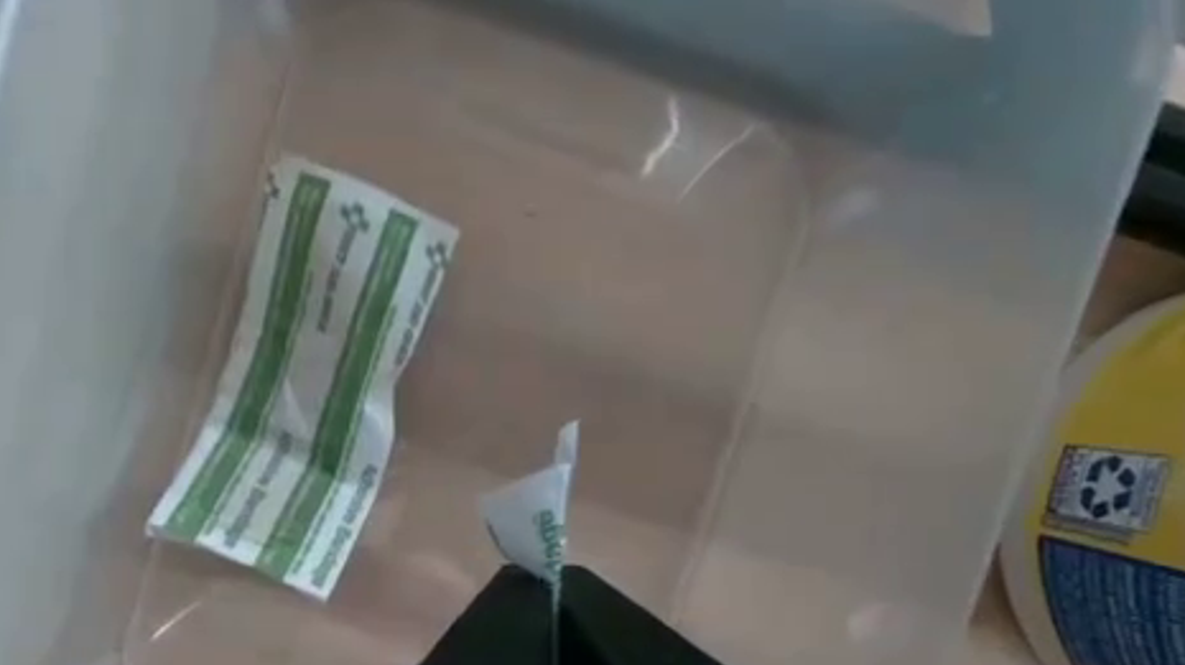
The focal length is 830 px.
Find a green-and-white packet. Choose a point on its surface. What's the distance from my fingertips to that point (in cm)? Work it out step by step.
Where the fingertips would meet: pixel (557, 599), depth ≈ 10.9 cm
Green-and-white packet: pixel (268, 500), depth ≈ 18.0 cm
Forward = object depth - fingertip depth = 18.0 - 10.9 = 7.1 cm
Right of the fingertips ≈ -5.5 cm
Down from the fingertips ≈ -0.9 cm
Total distance = sqrt(forward^2 + right^2 + down^2) = sqrt(7.1^2 + (-5.5)^2 + (-0.9)^2) = 9.0 cm
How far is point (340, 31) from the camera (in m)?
0.177
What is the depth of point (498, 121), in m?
0.182
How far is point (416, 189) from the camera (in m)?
0.182
